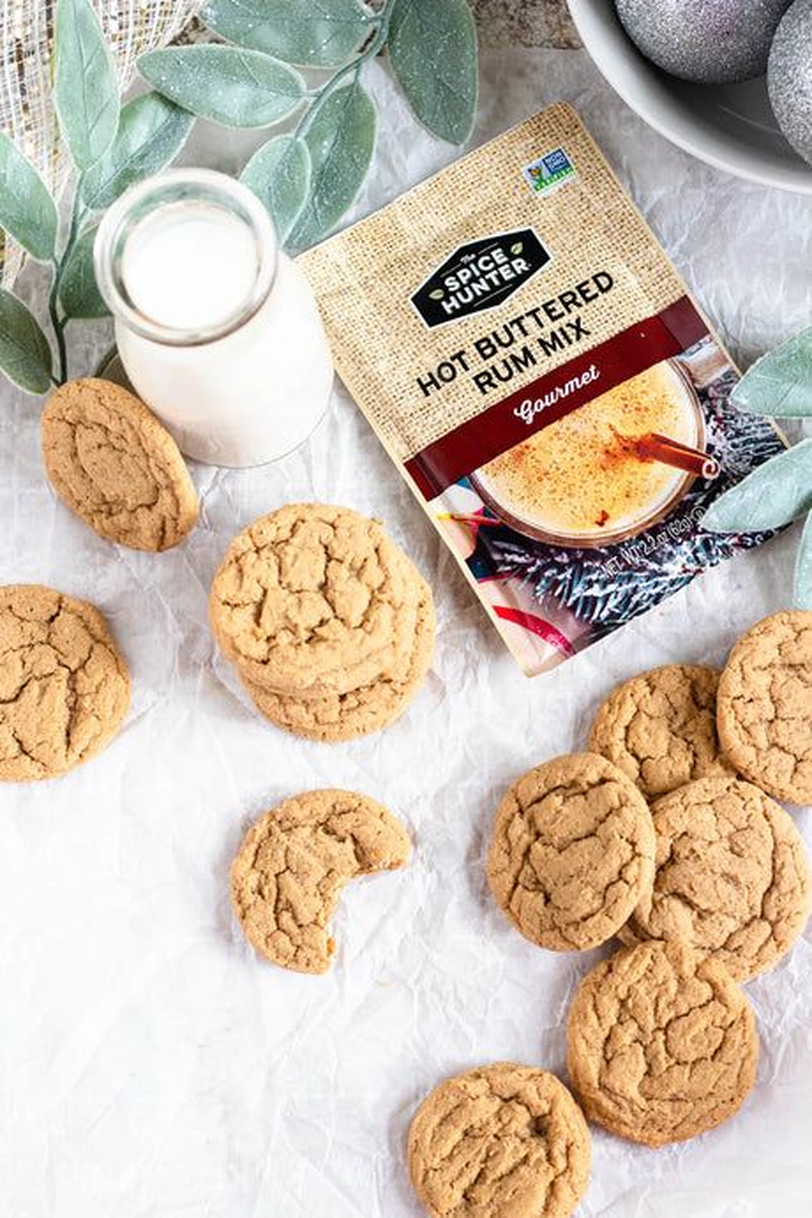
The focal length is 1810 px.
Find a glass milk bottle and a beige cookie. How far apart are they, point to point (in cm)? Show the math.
Glass milk bottle: at (212, 318), depth ≈ 50.9 cm
Beige cookie: at (315, 602), depth ≈ 55.1 cm
Offset in the image plane ≈ 8.4 cm
Depth offset = 55.1 - 50.9 = 4.2 cm
Distance = √(offset in the image plane² + depth offset²) = √(8.4² + 4.2²) = 9.4 cm
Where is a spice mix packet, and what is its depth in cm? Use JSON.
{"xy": [542, 385], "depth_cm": 59.5}
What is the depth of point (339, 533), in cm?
56.1
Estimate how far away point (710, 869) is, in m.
0.572
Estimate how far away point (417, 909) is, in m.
0.588
